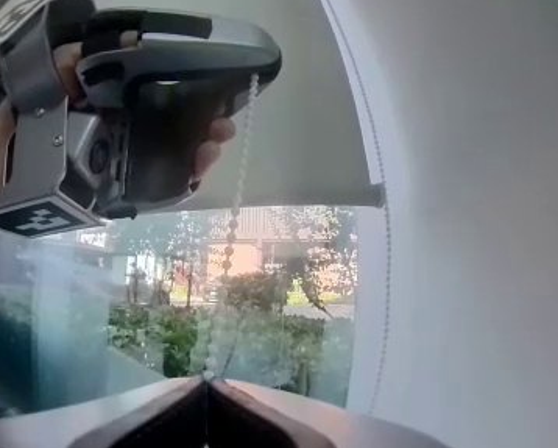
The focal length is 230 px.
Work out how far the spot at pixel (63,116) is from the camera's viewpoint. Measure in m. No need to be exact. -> 0.08 m
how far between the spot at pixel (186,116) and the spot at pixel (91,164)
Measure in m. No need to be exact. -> 0.06 m
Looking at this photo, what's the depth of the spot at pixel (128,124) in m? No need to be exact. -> 0.12 m
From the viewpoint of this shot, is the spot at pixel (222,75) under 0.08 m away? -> Nope
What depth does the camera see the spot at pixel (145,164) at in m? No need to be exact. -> 0.12 m
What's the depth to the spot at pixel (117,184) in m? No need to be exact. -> 0.11 m
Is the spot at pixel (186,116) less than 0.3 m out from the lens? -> Yep
